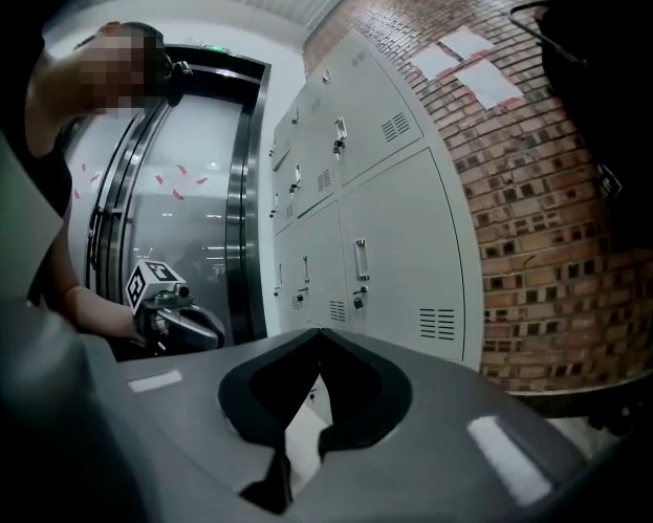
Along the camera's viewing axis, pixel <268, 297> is 908 mm out.
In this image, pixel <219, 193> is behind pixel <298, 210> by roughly 140 mm.
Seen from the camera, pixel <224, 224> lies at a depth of 842 mm.
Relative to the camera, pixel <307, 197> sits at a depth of 629 mm.
